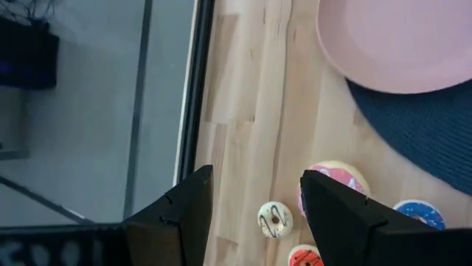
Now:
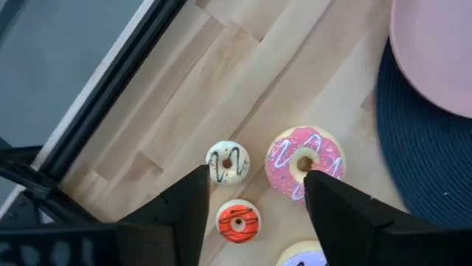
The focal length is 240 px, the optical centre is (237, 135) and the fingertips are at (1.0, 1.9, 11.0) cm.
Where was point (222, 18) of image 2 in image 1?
[223, 120]
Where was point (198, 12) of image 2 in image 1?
[208, 125]
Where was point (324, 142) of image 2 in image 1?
[332, 172]
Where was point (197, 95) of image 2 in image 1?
[233, 180]
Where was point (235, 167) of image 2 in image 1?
[280, 220]
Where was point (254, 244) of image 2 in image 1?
out of view
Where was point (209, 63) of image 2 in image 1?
[230, 154]
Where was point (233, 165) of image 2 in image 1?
[279, 220]
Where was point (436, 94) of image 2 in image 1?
[396, 86]
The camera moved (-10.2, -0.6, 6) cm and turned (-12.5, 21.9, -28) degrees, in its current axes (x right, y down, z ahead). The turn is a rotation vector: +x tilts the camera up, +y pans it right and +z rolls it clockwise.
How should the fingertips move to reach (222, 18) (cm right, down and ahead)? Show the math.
Match in image 1: (223, 120)
Lens distortion: small
Without the rotation = (223, 120) rotated by (12.5, -21.9, 28) degrees = (149, 33)
Disparity in x = 149 - 222 = -73 px
Pixels from centre = 149 - 237 = -88 px
Depth = (focal length · move right - pixels from centre · move ahead) / disparity = (240 · (-10.2) - (-88) · 6) / (-73) = (-2448 - (-528)) / (-73) = -1920 / (-73) = 26.3 cm
Right of the camera = (x - centre x) · depth / focal length = (222 - 237) · 26.3 / 240 = -1.6 cm
Down from the camera = (y - centre y) · depth / focal length = (18 - 135) · 26.3 / 240 = -12.8 cm
Offset = (right, down, depth) - fingertips = (-1.6, -12.8, 26.3) - (1.0, 1.9, 11.0) = (-2.6, -14.7, 15.3) cm
Is that point where the fingertips would close? no
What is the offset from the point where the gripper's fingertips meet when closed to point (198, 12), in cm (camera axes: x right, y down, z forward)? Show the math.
Match in image 1: (208, 125)
Lens distortion: small
Without the rotation = (208, 125) rotated by (12.5, -21.9, 28) degrees = (130, 28)
Disparity in x = 130 - 198 = -68 px
Pixels from centre = 130 - 237 = -107 px
Depth = (focal length · move right - pixels from centre · move ahead) / disparity = (240 · (-10.2) - (-107) · 6) / (-68) = (-2448 - (-642)) / (-68) = -1806 / (-68) = 26.6 cm
Right of the camera ≈ -4.5 cm
Down from the camera ≈ -13.7 cm
Offset = (right, down, depth) - fingertips = (-4.5, -13.7, 26.6) - (1.0, 1.9, 11.0) = (-5.5, -15.6, 15.6) cm
Is that point where the fingertips would close? no
